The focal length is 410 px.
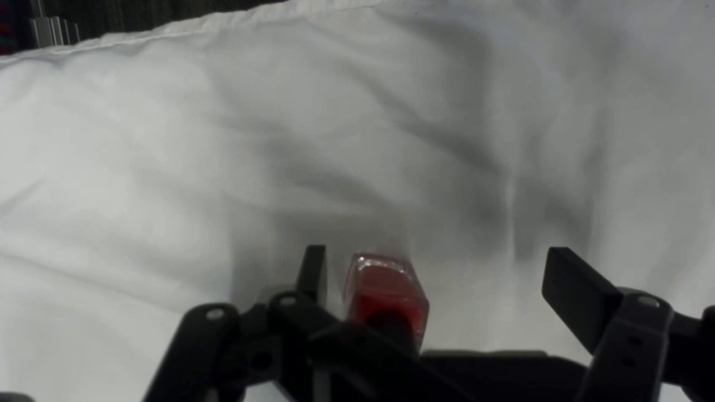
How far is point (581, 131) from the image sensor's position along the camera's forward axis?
0.17 metres

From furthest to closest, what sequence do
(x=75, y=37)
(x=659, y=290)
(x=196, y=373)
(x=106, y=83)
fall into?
(x=75, y=37), (x=659, y=290), (x=106, y=83), (x=196, y=373)

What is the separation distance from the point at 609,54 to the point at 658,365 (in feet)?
0.42

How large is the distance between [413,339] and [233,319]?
5.9 cm

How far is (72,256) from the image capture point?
0.17 meters

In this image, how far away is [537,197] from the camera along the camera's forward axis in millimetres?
175

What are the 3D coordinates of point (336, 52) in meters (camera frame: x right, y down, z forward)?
(-0.009, -0.059, 0.160)

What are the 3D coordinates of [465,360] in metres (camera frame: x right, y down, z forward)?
(0.024, 0.036, 0.094)

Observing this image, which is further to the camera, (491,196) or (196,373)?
(491,196)

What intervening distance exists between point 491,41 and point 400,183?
67 millimetres

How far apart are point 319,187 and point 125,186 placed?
3.11 inches

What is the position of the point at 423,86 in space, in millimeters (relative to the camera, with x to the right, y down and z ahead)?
(26, -47, 164)

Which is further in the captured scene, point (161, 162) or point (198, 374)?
point (161, 162)

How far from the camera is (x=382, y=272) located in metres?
0.16

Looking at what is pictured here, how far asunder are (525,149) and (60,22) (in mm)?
1109

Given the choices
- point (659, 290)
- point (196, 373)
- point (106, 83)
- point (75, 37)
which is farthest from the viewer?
point (75, 37)

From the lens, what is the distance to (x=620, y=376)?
0.08 meters

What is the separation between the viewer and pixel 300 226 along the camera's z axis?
173 mm

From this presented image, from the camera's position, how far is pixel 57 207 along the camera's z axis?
168mm

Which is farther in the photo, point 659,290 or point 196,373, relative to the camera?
point 659,290

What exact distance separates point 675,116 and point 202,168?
19.6cm

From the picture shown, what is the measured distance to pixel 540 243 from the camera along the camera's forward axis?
0.587 feet

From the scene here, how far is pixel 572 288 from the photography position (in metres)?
0.14
